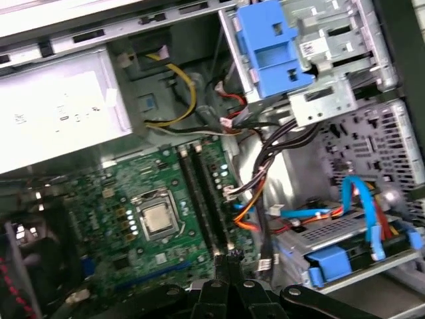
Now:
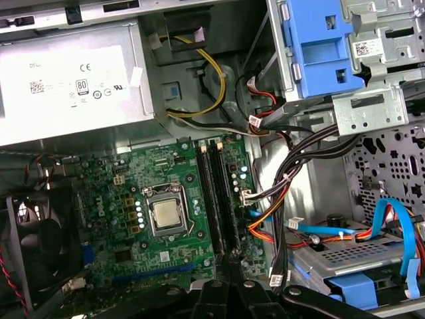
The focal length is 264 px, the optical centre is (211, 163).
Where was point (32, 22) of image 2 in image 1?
[8, 60]
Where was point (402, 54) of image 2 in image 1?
[344, 49]
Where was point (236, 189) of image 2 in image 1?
[218, 187]
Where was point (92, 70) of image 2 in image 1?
[70, 96]
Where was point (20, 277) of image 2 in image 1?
[28, 293]
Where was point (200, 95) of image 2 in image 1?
[174, 103]
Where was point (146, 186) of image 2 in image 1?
[135, 195]
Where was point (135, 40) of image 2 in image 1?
[106, 64]
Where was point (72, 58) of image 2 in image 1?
[50, 87]
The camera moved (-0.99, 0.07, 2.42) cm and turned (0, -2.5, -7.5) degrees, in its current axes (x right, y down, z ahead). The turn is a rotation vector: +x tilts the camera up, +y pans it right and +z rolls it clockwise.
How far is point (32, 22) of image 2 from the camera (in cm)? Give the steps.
Match in image 1: (8, 60)
Lens distortion: small
With the camera's turn undone = (8, 60) rotated by (0, 2.5, 7.5) degrees = (40, 39)
Disparity in y = 39 − 22 = 17 px
Pixels from centre = 39 − 163 = -124 px
Depth = (focal length × move down − pixels from centre × move ahead) / disparity = (264 × 0.07 − (-124) × 2.42) / 17 = (18.48 − (-300.08)) / 17 = 318.56 / 17 = 18.7 cm
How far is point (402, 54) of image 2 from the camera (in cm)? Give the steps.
Match in image 1: (344, 49)
Lens distortion: small
With the camera's turn undone = (344, 49) rotated by (0, 2.5, 7.5) degrees = (373, 66)
Disparity in x = 373 − 402 = -29 px
Pixels from centre = 373 − 211 = 162 px
Depth = (focal length × move right − pixels from centre × move ahead) / disparity = (264 × (-0.99) − 162 × 2.42) / (-29) = (-261.36 − 392.04) / (-29) = -653.4 / (-29) = 22.5 cm
